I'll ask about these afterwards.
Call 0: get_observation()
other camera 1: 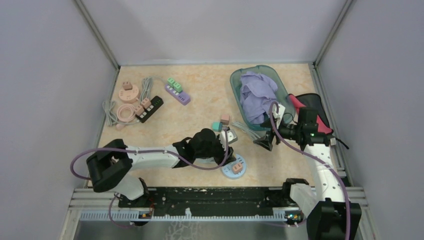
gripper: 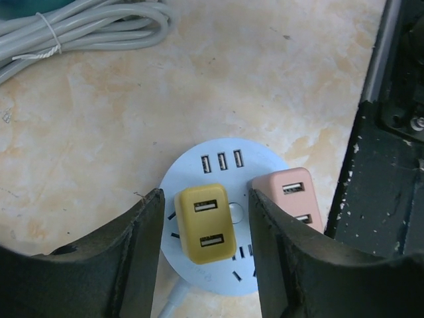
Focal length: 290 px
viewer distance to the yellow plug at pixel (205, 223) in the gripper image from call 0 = 14.8 centimetres
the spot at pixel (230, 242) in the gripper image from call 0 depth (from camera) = 14.9 centimetres
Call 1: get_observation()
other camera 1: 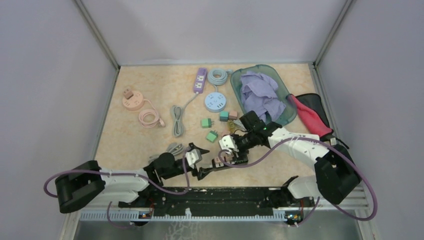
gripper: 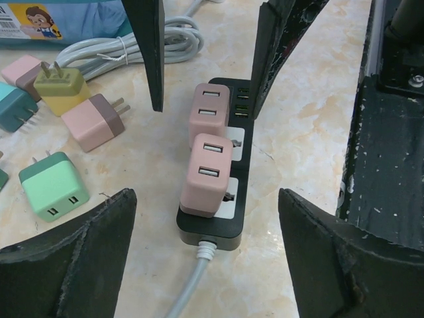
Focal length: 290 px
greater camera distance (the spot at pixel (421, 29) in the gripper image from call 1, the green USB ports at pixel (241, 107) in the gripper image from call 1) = The spot at pixel (421, 29) in the gripper image from call 1
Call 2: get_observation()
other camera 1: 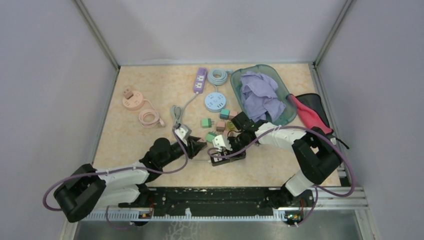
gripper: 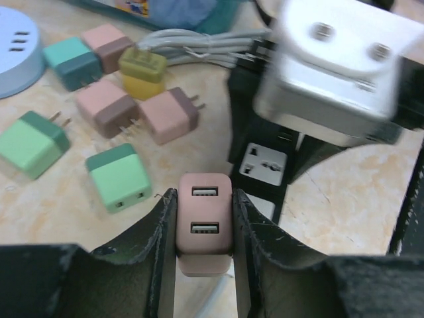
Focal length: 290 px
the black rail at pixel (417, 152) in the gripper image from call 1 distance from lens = 26.4 centimetres
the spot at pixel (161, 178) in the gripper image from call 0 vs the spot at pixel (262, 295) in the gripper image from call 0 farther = The spot at pixel (161, 178) in the gripper image from call 0
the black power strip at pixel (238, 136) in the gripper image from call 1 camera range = 24.4 centimetres
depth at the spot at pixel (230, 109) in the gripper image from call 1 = 26.1 centimetres
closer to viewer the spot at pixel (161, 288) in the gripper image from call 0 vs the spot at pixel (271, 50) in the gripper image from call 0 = The spot at pixel (161, 288) in the gripper image from call 0
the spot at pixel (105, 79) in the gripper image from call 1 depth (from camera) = 33.0 centimetres
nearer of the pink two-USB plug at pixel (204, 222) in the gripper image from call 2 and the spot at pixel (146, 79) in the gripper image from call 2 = The pink two-USB plug at pixel (204, 222) in the gripper image from call 2
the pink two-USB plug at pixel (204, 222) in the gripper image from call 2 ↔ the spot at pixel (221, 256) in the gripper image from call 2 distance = 1.6 centimetres
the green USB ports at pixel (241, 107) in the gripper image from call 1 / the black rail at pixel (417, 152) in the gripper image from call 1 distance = 16.7 centimetres
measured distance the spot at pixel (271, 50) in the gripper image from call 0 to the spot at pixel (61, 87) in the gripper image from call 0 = 18.2 centimetres
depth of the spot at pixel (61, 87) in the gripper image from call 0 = 22.0 centimetres
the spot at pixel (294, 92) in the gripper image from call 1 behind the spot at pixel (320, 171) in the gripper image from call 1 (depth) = 5.3 centimetres
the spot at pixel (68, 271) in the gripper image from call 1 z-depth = 7.6 centimetres
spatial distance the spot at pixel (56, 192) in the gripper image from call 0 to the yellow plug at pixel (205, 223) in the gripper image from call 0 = 12.5 centimetres
